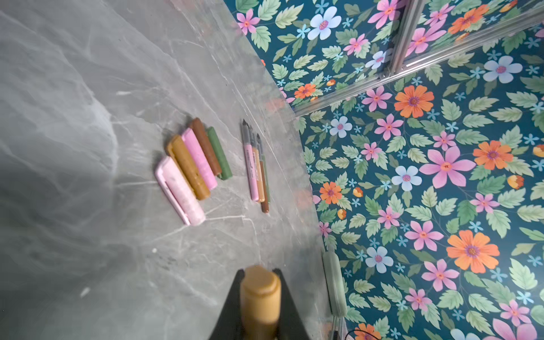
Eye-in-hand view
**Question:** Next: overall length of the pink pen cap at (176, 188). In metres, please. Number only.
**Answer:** 0.056

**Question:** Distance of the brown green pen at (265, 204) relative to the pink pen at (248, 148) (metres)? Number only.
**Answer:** 0.087

